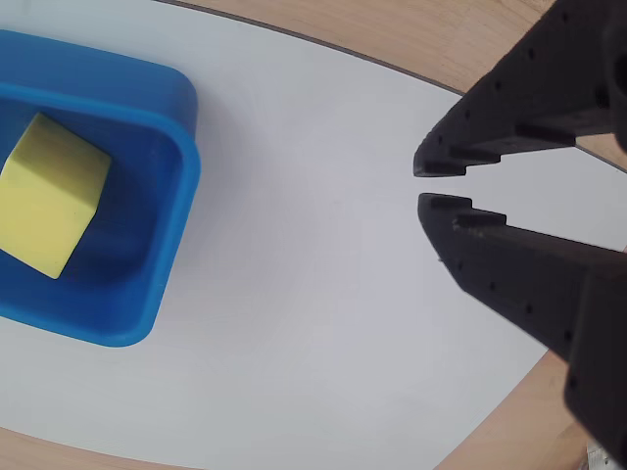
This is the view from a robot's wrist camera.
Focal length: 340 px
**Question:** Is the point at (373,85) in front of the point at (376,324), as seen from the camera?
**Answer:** yes

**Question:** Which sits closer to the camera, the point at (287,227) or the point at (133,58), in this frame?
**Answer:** the point at (133,58)

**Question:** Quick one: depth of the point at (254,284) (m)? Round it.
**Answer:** about 0.30 metres

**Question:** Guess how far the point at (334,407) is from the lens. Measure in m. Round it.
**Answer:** about 0.39 metres

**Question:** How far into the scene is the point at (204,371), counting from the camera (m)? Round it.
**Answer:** about 0.35 metres

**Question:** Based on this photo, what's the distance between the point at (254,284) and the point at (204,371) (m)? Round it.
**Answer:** about 0.12 metres

